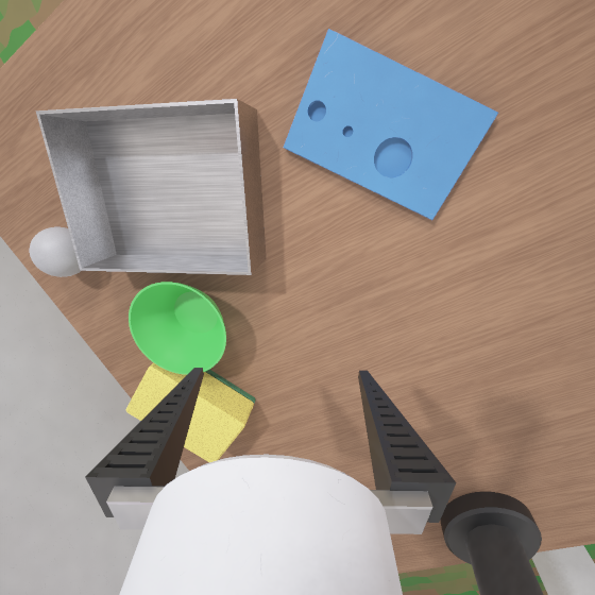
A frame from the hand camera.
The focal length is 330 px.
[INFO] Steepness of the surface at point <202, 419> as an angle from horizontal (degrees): 0
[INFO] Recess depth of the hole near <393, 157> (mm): 6
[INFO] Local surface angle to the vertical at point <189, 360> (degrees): 28
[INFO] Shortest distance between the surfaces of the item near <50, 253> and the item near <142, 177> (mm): 14
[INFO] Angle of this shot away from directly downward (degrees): 24
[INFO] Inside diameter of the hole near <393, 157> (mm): 26
